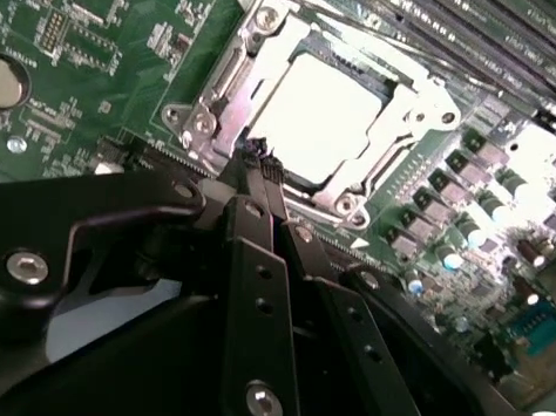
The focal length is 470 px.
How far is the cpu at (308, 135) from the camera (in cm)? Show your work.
Physical span ≈ 4.2 cm
Endpoints: (287, 168), (347, 76)
Apparent span = √((347 - 287)² + (168 - 76)²) = 110 px
Depth = focal length × physical span / apparent span = 470 × 4.2 / 110 = 17.9 cm
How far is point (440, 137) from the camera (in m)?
0.187
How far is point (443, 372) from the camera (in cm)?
9.3
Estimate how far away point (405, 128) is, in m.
0.183
